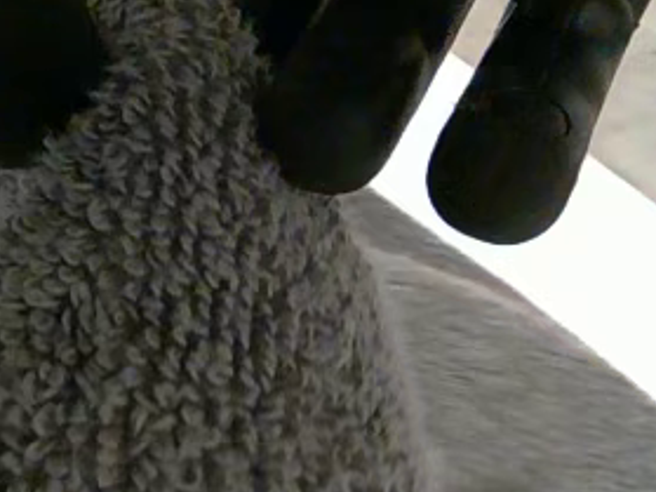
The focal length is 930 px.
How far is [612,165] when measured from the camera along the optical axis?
2.676 ft

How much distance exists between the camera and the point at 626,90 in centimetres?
80.7

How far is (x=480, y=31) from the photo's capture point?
894mm

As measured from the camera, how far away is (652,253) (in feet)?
2.258

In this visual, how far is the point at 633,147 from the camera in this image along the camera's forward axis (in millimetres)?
805
